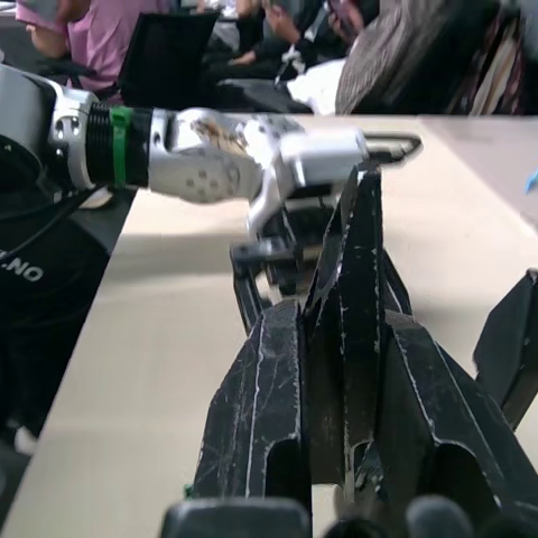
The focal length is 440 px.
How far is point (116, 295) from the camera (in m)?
0.32
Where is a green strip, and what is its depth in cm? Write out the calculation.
Pixel: (121, 114)
Edge pixels: (121, 107), (121, 186)
Apparent span = 186 − 107 = 79 px
Physical span ≈ 5.4 cm
Distance from the camera = focal length × physical span ÷ apparent span = 440 × 5.4 ÷ 79 = 30.1 cm
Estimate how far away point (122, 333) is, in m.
0.28
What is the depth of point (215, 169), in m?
0.31
